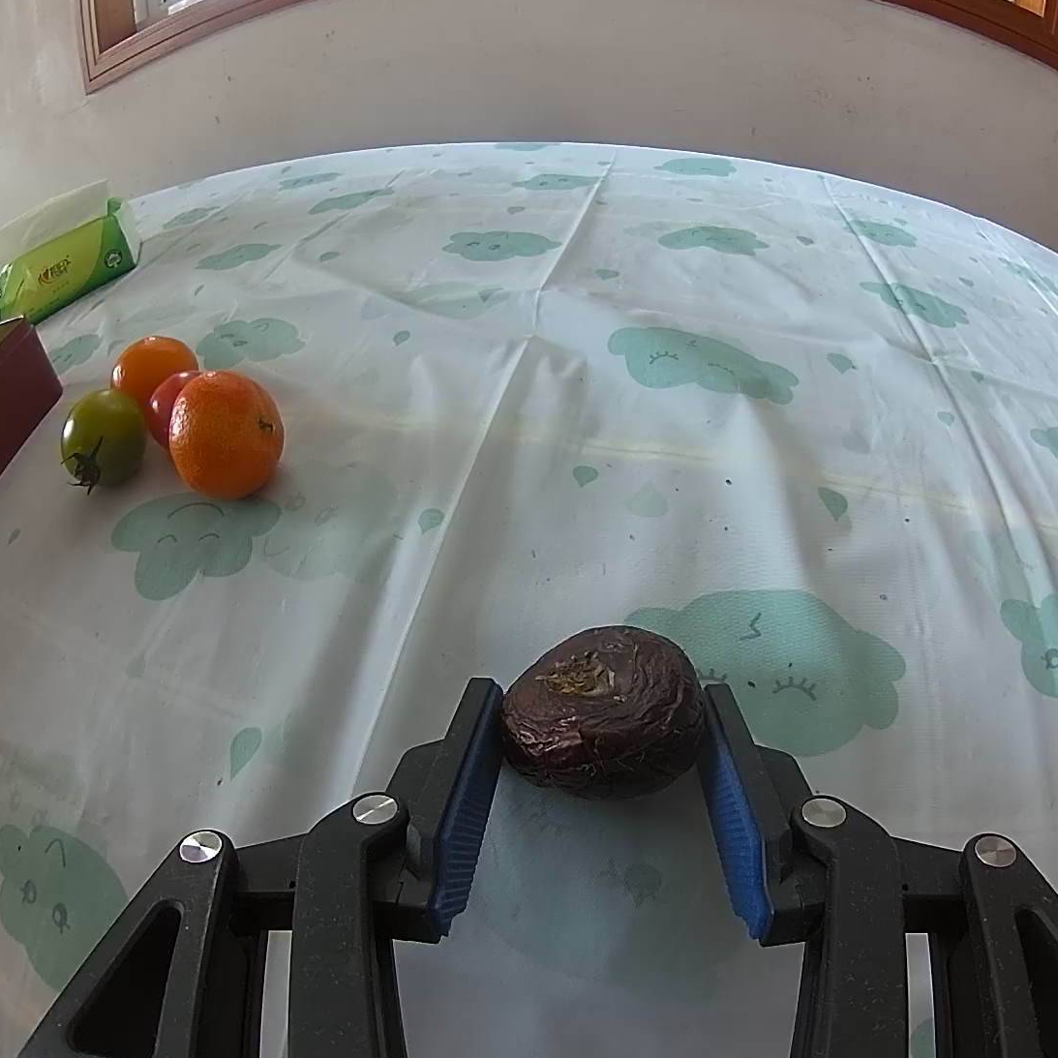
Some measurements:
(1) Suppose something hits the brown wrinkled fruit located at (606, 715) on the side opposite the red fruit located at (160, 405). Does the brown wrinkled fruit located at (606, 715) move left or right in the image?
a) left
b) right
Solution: a
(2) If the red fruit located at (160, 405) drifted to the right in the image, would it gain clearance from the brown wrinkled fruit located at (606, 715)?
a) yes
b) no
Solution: b
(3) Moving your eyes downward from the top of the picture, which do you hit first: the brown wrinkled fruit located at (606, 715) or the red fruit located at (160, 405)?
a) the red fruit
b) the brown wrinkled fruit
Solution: a
